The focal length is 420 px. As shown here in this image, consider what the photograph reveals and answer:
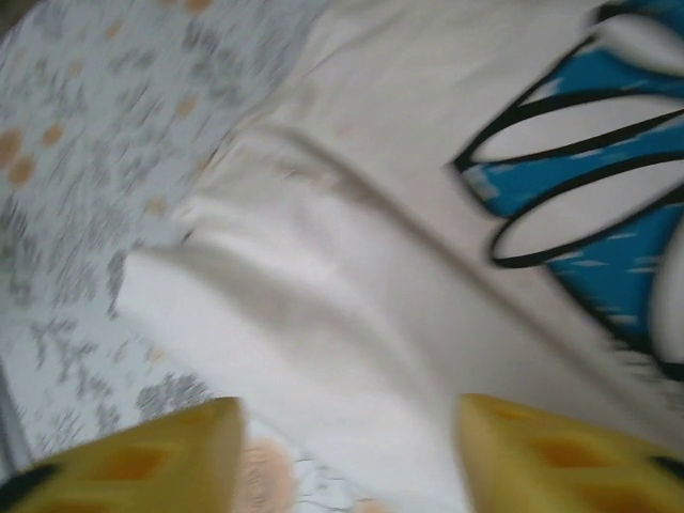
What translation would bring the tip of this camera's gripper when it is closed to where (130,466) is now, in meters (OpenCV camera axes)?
(-0.038, 0.001, -0.022)

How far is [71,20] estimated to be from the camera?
387 mm

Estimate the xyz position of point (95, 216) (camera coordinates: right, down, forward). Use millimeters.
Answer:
(-177, -28, 294)

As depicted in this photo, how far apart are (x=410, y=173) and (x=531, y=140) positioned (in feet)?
0.204

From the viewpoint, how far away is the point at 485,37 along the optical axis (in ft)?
0.774

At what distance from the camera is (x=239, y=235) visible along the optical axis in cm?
23.9

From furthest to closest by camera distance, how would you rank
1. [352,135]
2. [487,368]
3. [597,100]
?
[352,135] > [597,100] > [487,368]

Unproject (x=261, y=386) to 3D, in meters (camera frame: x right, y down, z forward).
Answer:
(-0.041, 0.064, 0.204)

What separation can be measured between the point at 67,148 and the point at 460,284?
1.053 ft

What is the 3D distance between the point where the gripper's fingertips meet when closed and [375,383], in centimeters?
10.4

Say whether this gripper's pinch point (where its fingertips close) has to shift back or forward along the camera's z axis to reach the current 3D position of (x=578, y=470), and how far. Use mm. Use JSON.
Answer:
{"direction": "back", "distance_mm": 33}

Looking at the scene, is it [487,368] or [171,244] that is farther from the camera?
[171,244]

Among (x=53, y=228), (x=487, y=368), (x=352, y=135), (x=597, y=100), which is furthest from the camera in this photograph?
(x=53, y=228)

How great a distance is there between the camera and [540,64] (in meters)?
0.220

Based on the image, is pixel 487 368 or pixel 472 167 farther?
pixel 472 167

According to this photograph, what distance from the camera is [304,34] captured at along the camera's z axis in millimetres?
283

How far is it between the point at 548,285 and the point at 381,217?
0.284 feet

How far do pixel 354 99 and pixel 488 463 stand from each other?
223 millimetres

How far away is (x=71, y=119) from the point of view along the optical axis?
1.114 ft

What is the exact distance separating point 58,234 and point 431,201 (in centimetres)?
26.8

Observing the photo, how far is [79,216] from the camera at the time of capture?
30.0 centimetres

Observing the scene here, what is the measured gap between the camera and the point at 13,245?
0.313 m

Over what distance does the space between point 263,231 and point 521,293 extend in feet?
0.443

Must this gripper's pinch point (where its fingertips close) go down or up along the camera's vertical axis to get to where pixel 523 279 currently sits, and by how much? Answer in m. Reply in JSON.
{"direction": "up", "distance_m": 0.025}

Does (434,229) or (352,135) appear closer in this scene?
(434,229)

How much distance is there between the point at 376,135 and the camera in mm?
239

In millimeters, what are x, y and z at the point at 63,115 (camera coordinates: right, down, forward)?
(-235, -117, 344)
